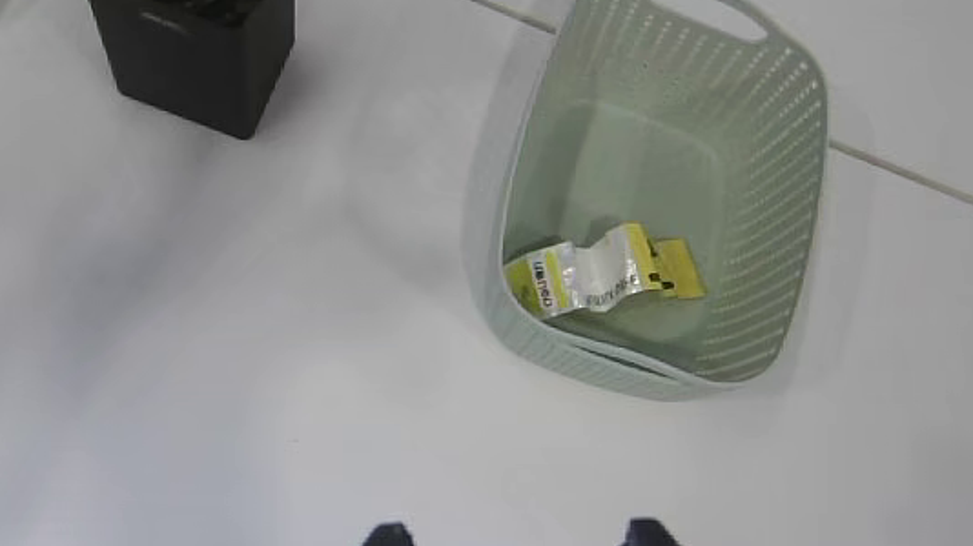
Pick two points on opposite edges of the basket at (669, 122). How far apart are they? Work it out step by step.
True size ≈ 17.2 cm
Edge pixels: (517, 151), (815, 226)
Size in the image = √((815 - 517)² + (226 - 151)²) = 307 px
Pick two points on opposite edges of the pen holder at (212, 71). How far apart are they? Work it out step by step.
True size ≈ 9.4 cm
Edge pixels: (106, 48), (290, 48)
Size in the image = 290 - 106 = 184 px
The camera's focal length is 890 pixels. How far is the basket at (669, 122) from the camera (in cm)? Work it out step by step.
Distance = focal length × true size / size in the image = 890 × 17.2 / 307 = 49.9 cm
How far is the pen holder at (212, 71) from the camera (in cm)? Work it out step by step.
Distance = focal length × true size / size in the image = 890 × 9.4 / 184 = 45.5 cm
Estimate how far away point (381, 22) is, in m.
0.533
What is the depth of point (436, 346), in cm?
48.6
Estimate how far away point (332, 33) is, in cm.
52.4
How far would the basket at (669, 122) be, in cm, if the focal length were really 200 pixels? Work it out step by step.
Distance = focal length × true size / size in the image = 200 × 17.2 / 307 = 11.2 cm
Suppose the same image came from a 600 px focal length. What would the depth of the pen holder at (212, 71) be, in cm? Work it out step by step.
Distance = focal length × true size / size in the image = 600 × 9.4 / 184 = 30.7 cm
